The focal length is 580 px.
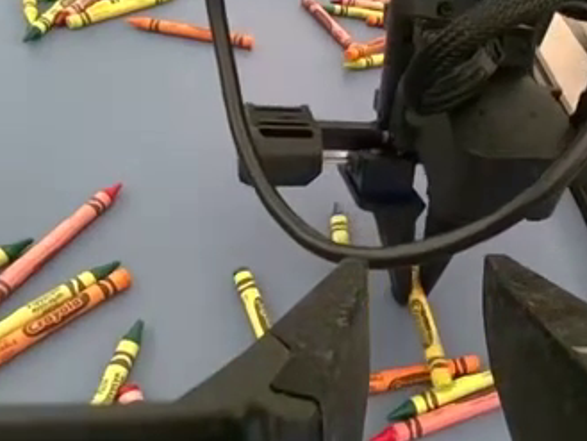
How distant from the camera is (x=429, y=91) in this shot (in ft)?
0.690

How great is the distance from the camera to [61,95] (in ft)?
1.226

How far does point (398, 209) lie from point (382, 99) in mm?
49

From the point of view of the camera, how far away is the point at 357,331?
86 millimetres

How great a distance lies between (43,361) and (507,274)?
8.82 inches

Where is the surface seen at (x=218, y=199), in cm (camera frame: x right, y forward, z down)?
(-4.0, 33.4, -1.2)

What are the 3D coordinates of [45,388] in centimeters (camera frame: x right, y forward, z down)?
(-9.9, 25.4, 6.8)

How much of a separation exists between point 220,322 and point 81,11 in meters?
0.269

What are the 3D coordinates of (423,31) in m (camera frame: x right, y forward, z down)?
(0.050, 0.215, -0.072)

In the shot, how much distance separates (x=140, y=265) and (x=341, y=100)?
0.188 metres

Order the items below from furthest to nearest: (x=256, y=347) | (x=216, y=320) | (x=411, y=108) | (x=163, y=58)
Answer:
(x=163, y=58), (x=216, y=320), (x=411, y=108), (x=256, y=347)

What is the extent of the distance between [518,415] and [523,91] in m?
0.151

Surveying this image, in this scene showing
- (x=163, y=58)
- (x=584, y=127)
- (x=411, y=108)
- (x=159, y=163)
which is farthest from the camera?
(x=163, y=58)

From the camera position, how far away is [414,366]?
0.893 feet

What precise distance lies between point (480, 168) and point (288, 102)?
22.4 cm

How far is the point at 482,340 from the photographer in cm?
29.2

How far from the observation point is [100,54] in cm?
40.7

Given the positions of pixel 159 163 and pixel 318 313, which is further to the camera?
pixel 159 163

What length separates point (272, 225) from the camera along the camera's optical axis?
1.067ft

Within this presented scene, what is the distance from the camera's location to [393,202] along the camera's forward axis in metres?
0.249

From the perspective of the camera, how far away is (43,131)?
1.155 feet

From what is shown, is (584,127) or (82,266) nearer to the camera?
(584,127)

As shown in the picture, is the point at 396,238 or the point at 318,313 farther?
the point at 396,238
